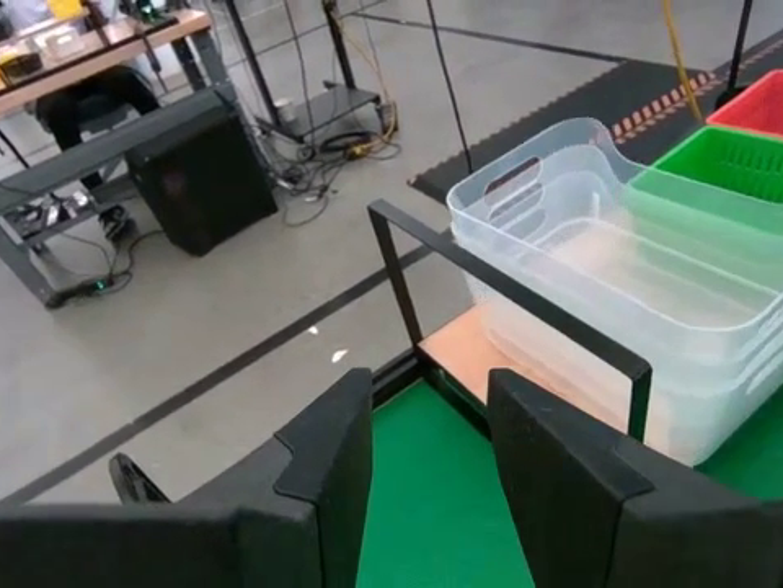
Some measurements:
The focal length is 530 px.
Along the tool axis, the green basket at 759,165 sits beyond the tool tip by 315 mm.
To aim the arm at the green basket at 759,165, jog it 276 mm right and 15 mm up.
